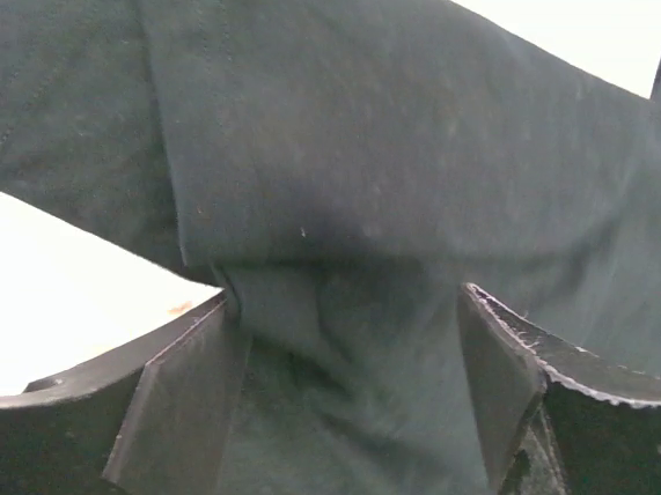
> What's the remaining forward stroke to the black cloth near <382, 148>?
Looks like 0.040 m.
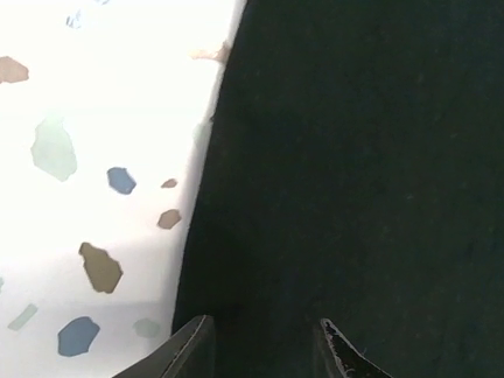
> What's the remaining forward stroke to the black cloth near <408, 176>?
Looks like 0.072 m.
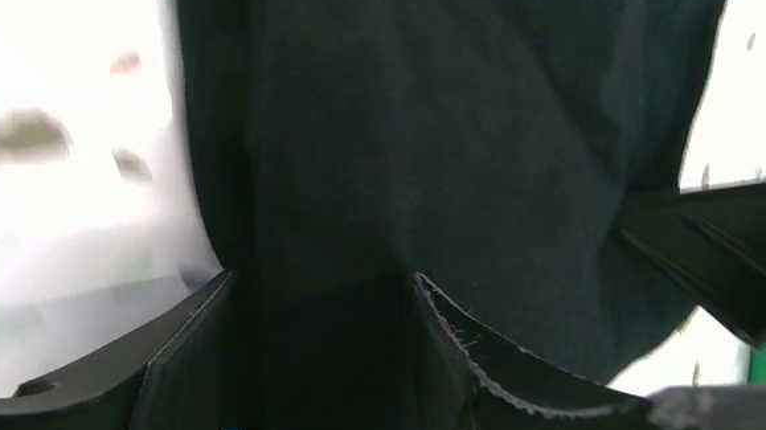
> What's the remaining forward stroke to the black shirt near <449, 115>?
Looks like 0.062 m.
